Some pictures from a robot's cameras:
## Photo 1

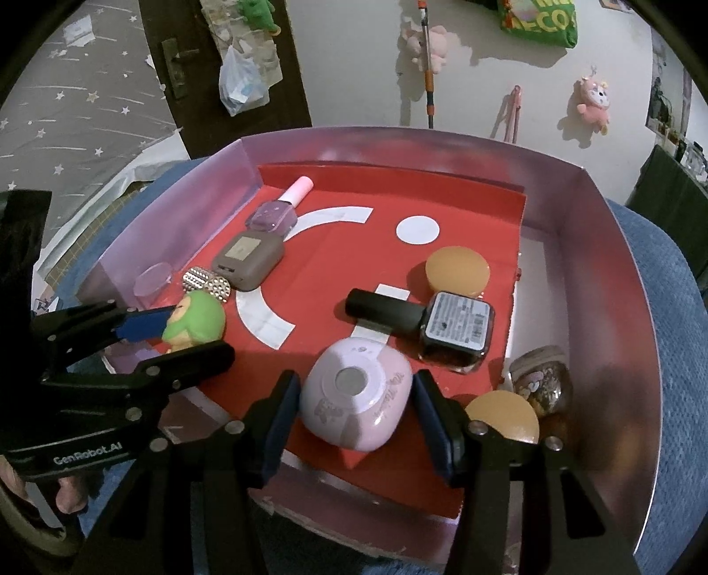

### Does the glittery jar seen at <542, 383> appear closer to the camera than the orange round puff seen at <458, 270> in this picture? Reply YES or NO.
YES

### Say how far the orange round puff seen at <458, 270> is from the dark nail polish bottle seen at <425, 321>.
1.7 inches

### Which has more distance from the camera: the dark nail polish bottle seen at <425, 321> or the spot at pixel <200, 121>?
The spot at pixel <200, 121>

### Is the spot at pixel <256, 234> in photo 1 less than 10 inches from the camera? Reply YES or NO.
YES

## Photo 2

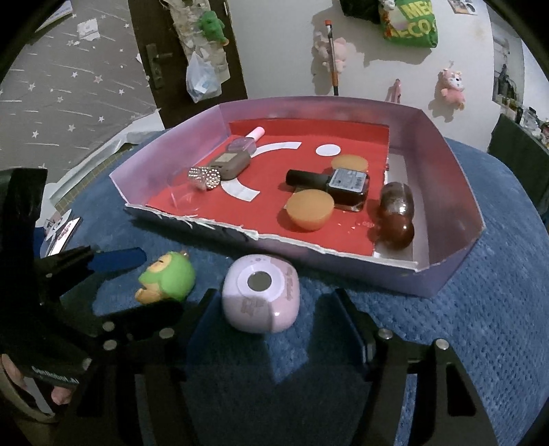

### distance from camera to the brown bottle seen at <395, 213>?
5.4 inches

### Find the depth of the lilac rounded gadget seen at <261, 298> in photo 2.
4.2 inches

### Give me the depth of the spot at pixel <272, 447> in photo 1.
3.0 inches

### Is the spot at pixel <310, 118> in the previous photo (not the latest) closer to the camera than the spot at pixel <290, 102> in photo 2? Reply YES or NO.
NO

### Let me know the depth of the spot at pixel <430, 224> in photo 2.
5.5 inches

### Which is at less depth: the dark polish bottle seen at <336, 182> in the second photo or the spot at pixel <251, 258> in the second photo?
The spot at pixel <251, 258> in the second photo

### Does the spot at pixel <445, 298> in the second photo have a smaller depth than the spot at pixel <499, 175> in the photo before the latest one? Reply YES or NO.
YES

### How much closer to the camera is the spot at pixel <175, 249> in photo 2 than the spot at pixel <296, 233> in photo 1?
1.4 inches

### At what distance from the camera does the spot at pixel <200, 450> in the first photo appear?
2.6 inches

